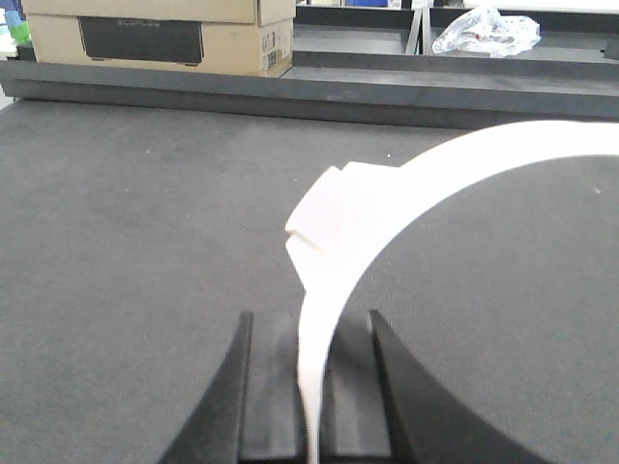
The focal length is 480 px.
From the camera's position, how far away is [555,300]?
0.521 metres

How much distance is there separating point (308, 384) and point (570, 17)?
6.172 feet

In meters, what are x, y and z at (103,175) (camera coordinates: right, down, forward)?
(-0.321, -0.064, 0.753)

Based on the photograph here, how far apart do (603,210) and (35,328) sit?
0.711m

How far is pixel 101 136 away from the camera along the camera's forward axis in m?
0.864

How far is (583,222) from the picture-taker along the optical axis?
0.634m

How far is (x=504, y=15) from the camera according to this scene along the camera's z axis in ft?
5.303

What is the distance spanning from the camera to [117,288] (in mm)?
547

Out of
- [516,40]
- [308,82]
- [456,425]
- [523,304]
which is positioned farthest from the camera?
[516,40]

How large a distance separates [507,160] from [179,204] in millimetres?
607

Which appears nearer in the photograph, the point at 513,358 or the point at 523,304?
the point at 513,358

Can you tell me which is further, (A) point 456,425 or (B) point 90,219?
(B) point 90,219

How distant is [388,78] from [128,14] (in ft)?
1.733

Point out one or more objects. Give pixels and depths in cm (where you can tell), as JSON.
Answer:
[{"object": "similar white strip", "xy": [387, 207], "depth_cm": 11.6}, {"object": "clear plastic bag", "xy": [484, 33]}]

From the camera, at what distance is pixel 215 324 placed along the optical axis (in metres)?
0.502

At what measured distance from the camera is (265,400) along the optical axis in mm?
82

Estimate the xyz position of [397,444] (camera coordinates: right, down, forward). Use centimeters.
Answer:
(1.3, 3.4, 7.2)

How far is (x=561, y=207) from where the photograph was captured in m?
0.664
